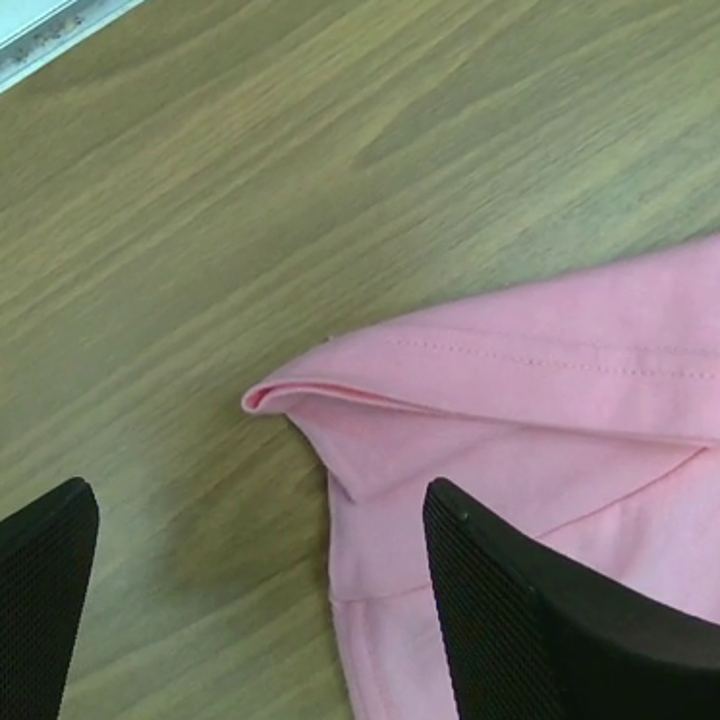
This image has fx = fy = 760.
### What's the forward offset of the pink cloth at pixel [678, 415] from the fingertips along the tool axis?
50 millimetres

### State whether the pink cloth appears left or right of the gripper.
right

